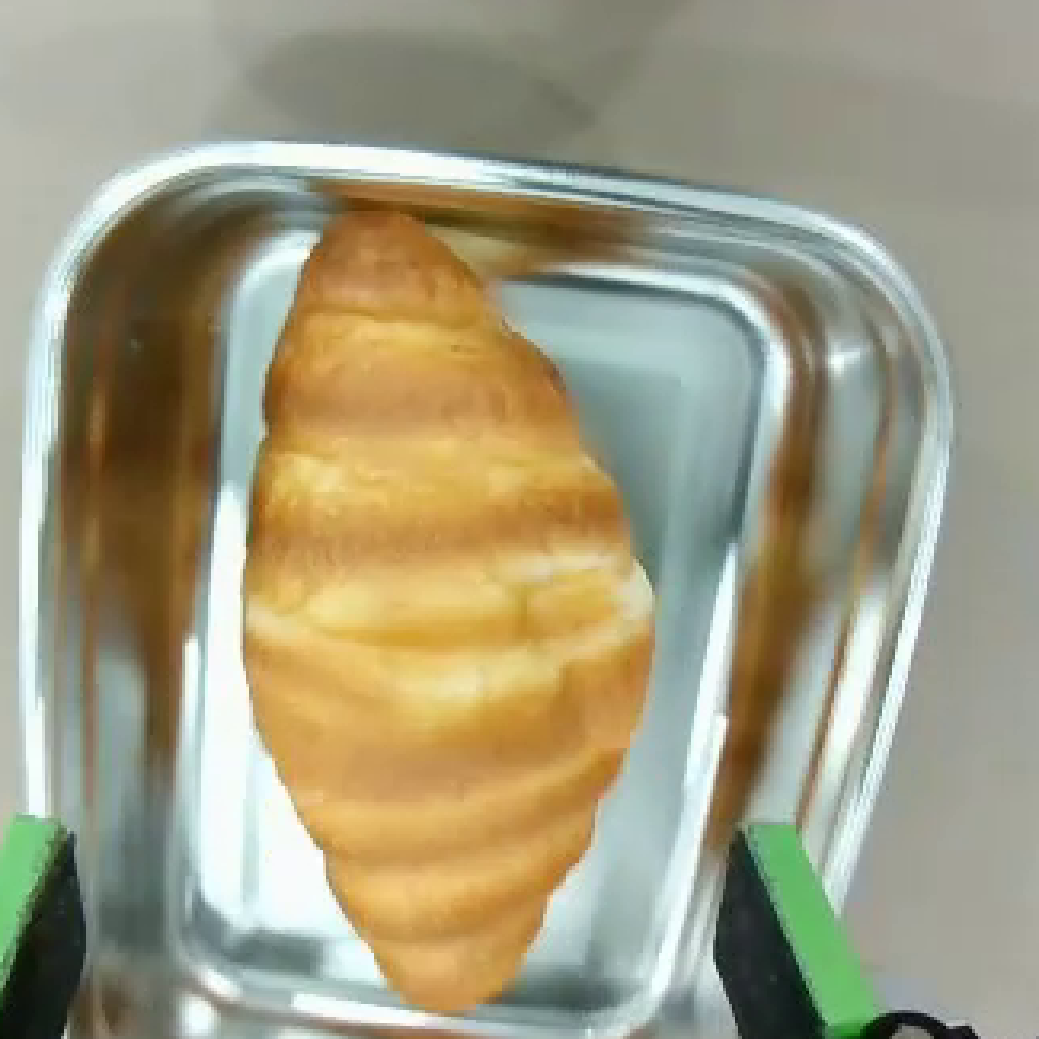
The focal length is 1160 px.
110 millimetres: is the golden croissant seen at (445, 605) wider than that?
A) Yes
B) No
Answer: B
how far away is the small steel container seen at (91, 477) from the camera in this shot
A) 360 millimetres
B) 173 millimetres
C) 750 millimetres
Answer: B
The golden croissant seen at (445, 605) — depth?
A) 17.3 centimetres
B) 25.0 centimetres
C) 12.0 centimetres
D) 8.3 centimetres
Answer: A
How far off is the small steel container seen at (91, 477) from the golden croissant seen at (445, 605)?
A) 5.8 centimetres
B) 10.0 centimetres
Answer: A
